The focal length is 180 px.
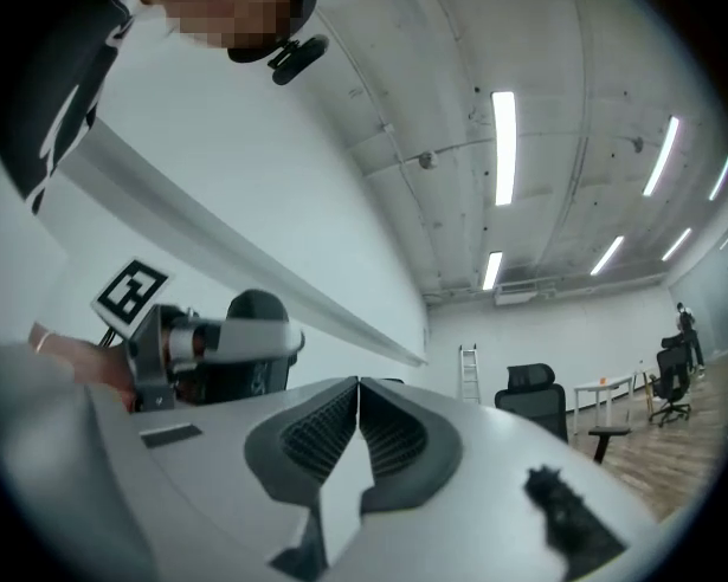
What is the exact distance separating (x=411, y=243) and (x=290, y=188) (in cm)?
262.7

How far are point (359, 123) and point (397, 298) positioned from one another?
216.7 centimetres

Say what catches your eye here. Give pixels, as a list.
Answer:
- case (258, 306)

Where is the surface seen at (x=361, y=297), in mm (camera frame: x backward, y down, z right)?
(-1456, 54, -19)

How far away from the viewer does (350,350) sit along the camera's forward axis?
1519 millimetres

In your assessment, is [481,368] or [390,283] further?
[481,368]

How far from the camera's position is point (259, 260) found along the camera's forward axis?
0.74m

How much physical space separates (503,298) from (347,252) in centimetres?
485.1

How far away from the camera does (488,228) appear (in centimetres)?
283.6

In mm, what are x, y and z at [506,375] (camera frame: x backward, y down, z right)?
(-3919, 2338, 3895)

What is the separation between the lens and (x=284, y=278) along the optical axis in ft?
2.91

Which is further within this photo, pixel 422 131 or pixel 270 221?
pixel 422 131

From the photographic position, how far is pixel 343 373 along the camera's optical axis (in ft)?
4.50

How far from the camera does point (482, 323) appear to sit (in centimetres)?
478.1

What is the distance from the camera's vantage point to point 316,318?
46.31 inches

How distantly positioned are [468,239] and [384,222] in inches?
70.99

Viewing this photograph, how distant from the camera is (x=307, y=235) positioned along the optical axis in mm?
935

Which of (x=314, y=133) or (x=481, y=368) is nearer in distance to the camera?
(x=314, y=133)
